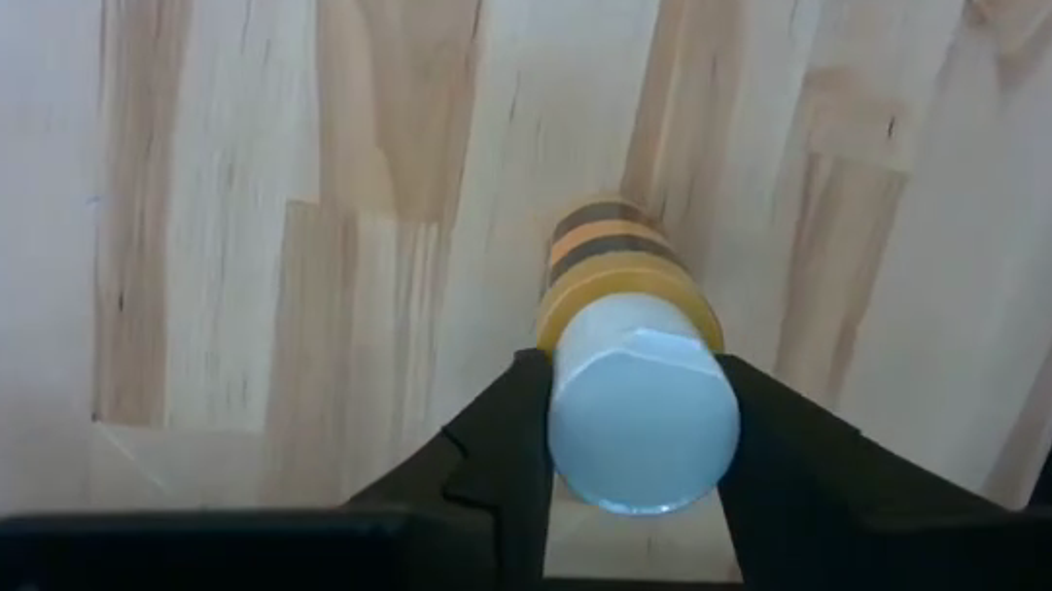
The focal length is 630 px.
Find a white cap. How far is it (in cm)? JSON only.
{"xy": [642, 432], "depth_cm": 8.6}
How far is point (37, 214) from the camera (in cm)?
15.2
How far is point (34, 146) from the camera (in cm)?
14.8
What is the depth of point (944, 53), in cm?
18.3
